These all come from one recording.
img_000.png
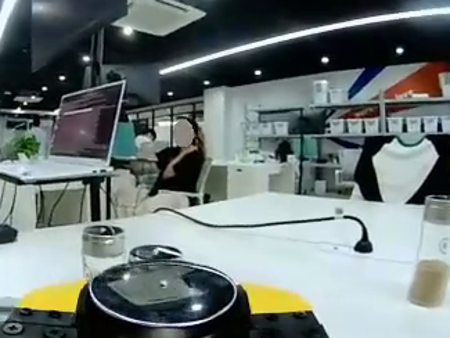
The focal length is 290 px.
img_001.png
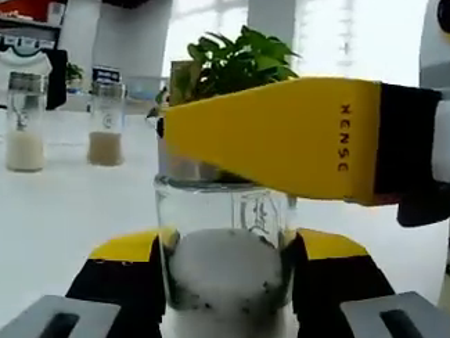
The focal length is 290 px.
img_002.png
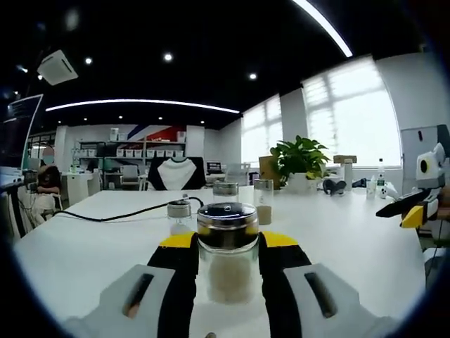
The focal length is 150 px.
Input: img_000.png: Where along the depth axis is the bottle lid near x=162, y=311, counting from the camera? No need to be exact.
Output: 9 cm
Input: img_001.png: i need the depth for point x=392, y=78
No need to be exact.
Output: 192 cm
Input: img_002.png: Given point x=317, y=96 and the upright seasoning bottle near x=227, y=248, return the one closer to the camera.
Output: The upright seasoning bottle near x=227, y=248
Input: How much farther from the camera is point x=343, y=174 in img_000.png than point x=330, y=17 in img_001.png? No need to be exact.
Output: 205 cm
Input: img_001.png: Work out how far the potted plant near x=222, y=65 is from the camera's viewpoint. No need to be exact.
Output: 87 cm
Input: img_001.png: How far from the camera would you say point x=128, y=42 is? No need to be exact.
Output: 505 cm
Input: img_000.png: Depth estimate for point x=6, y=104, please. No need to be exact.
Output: 465 cm
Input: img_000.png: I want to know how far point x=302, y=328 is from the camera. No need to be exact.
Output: 8 cm
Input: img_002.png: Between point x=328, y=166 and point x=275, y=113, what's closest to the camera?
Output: Point x=328, y=166
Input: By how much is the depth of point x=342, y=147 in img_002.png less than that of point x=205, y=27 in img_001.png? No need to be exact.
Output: 166 cm
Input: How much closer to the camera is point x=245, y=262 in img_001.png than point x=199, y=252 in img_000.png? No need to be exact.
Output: 41 cm
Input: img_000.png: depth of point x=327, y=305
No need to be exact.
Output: 30 cm
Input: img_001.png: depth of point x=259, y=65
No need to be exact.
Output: 82 cm
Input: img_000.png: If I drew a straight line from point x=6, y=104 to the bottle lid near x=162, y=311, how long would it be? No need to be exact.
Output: 648 cm
